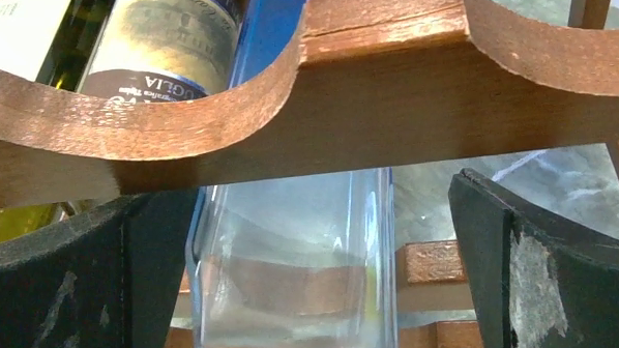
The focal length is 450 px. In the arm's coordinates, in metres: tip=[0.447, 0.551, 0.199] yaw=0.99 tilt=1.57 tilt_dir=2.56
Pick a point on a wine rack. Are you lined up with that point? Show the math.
Wine rack: at (415, 74)
Where the gripper would land if lowered vertically: (400, 322)
Error right in the picture ≈ 0.036 m
Error up in the picture ≈ -0.031 m (as if seen from straight overhead; perspective puts the point's pixel above the landing spot)
Picture right, in the arm's axes = (cos(yaw), sin(yaw)) = (cos(0.99), sin(0.99)) = (0.549, 0.836)
Picture up, in the arm's axes = (-sin(yaw), cos(yaw)) = (-0.836, 0.549)
Move = error right · picture right + error up · picture up = 0.036 · (0.549, 0.836) + (-0.031) · (-0.836, 0.549) = (0.046, 0.013) m
Goal = tip + move = (0.447, 0.551) + (0.046, 0.013) = (0.493, 0.564) m
Length of the move = √(0.046² + 0.013²) = 0.048 m
Lined up (within 0.02 m)? 0.048 ≥ 0.02, so no
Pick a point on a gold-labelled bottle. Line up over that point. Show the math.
Gold-labelled bottle: at (161, 58)
Where the gripper would land if lowered vertically: (400, 322)
Error right in the picture ≈ -0.081 m
Error up in the picture ≈ 0.078 m
Picture right, in the arm's axes = (cos(yaw), sin(yaw)) = (cos(0.99), sin(0.99)) = (0.549, 0.836)
Picture up, in the arm's axes = (-sin(yaw), cos(yaw)) = (-0.836, 0.549)
Move = error right · picture right + error up · picture up = -0.081 · (0.549, 0.836) + 0.078 · (-0.836, 0.549) = (-0.110, -0.025) m
Goal = tip + move = (0.447, 0.551) + (-0.110, -0.025) = (0.337, 0.526) m
Length of the move = √((-0.110)² + (-0.025)²) = 0.113 m
Already lined up (within 0.02 m)? 0.113 ≥ 0.02, so no
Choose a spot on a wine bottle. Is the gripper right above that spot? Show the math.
Wine bottle: at (33, 39)
Where the gripper would land if lowered vertically: (400, 322)
Error right in the picture ≈ -0.176 m
Error up in the picture ≈ 0.118 m
Picture right, in the arm's axes = (cos(yaw), sin(yaw)) = (cos(0.99), sin(0.99)) = (0.549, 0.836)
Picture up, in the arm's axes = (-sin(yaw), cos(yaw)) = (-0.836, 0.549)
Move = error right · picture right + error up · picture up = -0.176 · (0.549, 0.836) + 0.118 · (-0.836, 0.549) = (-0.195, -0.082) m
Goal = tip + move = (0.447, 0.551) + (-0.195, -0.082) = (0.252, 0.469) m
Length of the move = √((-0.195)² + (-0.082)²) = 0.212 m
Lined up (within 0.02 m)? 0.212 ≥ 0.02, so no
